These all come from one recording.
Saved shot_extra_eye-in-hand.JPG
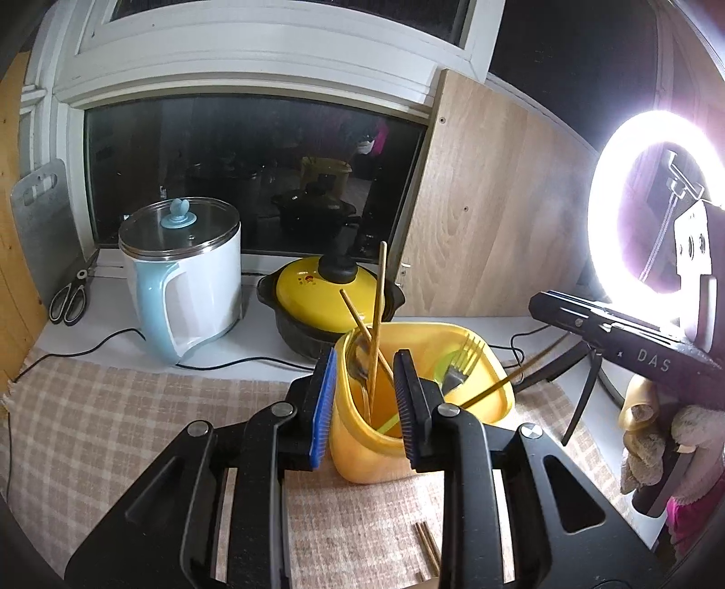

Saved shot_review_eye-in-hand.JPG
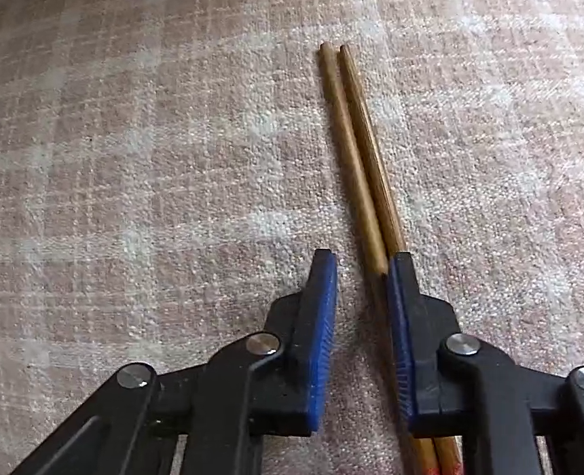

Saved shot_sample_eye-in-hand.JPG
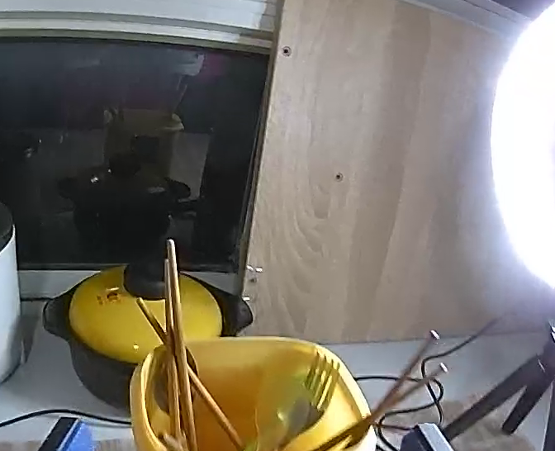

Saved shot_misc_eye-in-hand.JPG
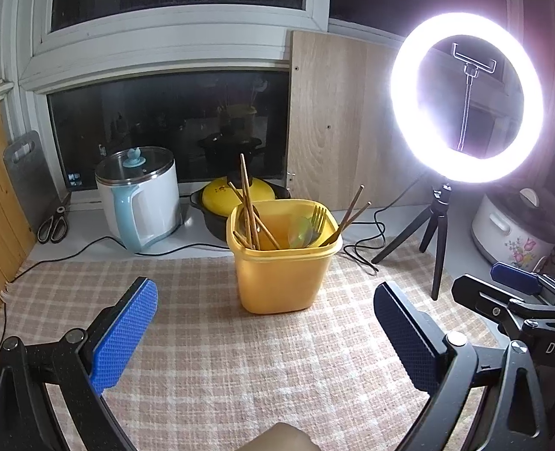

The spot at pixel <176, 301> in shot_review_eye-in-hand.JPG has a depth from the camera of 5 inches.
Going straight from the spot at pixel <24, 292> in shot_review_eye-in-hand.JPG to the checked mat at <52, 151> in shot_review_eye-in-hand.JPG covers 2 inches.
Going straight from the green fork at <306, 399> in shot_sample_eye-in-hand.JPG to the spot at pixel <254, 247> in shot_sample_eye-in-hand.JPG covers 9 inches.
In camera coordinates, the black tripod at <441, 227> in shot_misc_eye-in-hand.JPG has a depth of 16 inches.
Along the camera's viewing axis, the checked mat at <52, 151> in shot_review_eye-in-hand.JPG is 6 inches out.
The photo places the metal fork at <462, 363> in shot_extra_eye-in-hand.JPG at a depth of 10 inches.
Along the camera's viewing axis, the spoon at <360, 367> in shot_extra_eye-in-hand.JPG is 9 inches out.
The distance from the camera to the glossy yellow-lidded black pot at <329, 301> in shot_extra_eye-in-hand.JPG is 13 inches.
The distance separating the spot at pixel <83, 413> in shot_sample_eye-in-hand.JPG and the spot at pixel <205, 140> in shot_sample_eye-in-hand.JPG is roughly 13 inches.
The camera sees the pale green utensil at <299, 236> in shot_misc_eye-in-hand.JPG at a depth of 16 inches.
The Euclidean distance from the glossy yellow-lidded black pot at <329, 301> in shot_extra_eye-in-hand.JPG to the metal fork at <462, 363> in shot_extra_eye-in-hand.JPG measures 6 inches.
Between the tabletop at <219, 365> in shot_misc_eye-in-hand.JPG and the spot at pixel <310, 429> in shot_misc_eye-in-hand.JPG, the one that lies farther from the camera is the tabletop at <219, 365> in shot_misc_eye-in-hand.JPG.
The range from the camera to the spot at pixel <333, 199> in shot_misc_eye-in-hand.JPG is 25 inches.
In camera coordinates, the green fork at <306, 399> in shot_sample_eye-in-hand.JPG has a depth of 14 inches.
